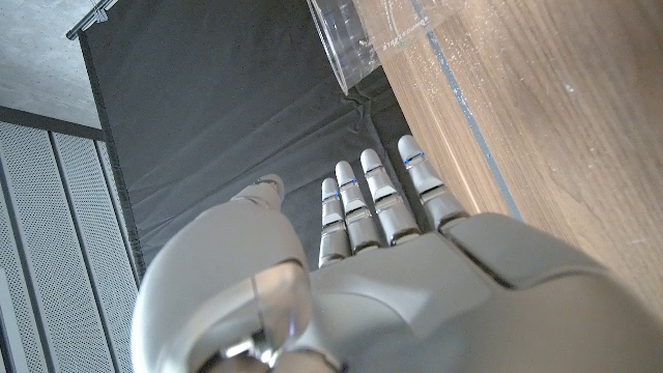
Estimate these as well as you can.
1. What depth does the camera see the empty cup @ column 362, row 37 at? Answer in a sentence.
It's 0.187 meters away.
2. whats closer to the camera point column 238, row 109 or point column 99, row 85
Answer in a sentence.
It's point column 238, row 109.
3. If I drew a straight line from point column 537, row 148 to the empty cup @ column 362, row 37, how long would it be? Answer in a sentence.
They're about 0.167 meters apart.
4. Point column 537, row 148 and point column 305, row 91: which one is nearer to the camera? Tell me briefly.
Point column 537, row 148, by the look of it.
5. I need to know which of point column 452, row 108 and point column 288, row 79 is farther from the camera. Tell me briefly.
point column 288, row 79
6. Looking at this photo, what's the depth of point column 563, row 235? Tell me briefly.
0.203 meters, roughly.
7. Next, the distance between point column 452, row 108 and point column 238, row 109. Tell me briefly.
Close to 0.548 meters.
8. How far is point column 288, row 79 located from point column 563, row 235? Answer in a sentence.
That's roughly 0.604 meters.
